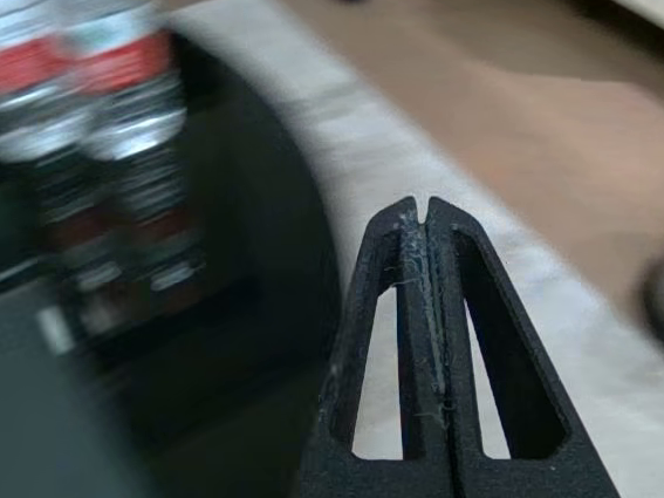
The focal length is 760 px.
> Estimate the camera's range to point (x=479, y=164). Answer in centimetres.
About 129.3 cm.
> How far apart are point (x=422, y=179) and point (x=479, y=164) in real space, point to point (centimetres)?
About 11.3 cm.
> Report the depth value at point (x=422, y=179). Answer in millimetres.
About 1255 mm.
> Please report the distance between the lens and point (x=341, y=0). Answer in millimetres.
About 1720 mm.
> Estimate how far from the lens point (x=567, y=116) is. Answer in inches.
About 54.5 in.
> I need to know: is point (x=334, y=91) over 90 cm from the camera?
Yep.
